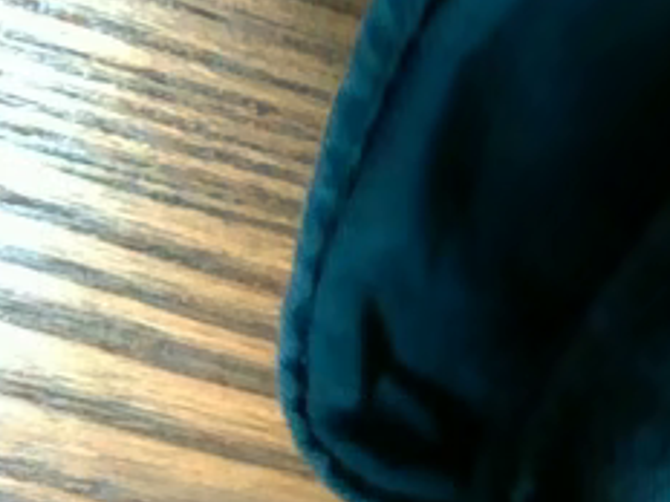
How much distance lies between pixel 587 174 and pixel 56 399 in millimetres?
51

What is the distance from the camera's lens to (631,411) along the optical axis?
8.8 centimetres

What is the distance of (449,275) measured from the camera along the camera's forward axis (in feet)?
0.275

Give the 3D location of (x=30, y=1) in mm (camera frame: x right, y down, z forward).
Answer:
(-21, -18, 71)

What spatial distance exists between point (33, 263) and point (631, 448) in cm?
5.7

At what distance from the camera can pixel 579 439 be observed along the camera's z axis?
0.293 feet

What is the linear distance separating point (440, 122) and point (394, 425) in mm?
30

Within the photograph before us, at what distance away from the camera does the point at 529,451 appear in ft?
0.294

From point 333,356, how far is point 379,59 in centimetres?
2.8

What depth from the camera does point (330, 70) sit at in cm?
7.3

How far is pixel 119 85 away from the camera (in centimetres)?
7.4

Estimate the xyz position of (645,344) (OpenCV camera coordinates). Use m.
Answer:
(0.029, 0.009, 0.086)

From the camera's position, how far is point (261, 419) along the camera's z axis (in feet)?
0.295

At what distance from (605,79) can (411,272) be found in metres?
0.024

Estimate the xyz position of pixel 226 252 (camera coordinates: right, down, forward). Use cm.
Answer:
(-0.9, 0.0, 8.1)

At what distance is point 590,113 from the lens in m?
0.077

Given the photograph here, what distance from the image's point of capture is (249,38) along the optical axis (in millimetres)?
72

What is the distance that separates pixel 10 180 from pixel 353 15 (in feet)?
0.098
